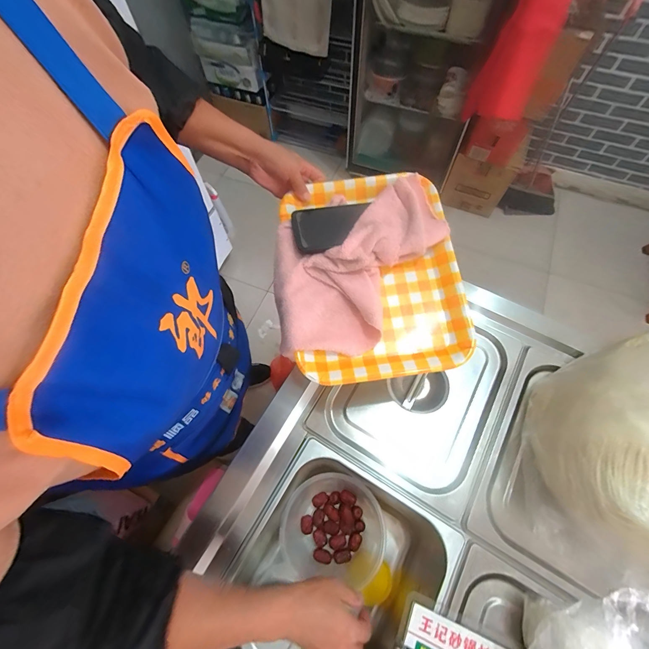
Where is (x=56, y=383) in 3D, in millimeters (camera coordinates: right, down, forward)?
(-147, 33, 176)

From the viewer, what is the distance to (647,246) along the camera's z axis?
65.01 inches

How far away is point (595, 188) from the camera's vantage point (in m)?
1.80

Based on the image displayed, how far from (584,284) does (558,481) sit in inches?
60.29

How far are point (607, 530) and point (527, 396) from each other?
20.9 cm

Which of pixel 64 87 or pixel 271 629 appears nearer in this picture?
pixel 64 87

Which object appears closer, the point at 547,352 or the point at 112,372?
the point at 112,372

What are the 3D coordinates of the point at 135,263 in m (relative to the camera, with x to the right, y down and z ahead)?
(-0.129, -0.042, 0.220)

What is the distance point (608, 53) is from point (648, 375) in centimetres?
163.5

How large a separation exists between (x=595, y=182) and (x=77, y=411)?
2.43m

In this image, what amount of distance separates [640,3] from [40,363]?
6.456ft

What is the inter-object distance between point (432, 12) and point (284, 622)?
1.68 meters

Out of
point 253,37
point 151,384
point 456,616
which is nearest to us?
point 151,384

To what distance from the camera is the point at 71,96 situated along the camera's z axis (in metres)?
0.18

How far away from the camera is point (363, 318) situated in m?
0.46

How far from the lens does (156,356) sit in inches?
9.48

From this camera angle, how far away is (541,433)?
1.551 feet

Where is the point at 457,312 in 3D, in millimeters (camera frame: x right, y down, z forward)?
(191, -17, 460)

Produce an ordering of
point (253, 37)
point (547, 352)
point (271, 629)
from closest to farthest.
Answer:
point (271, 629) < point (547, 352) < point (253, 37)

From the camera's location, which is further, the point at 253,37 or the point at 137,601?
the point at 253,37

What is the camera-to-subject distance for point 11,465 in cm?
17.5

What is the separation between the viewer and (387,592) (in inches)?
20.96

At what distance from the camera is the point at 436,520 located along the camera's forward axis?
0.45 meters
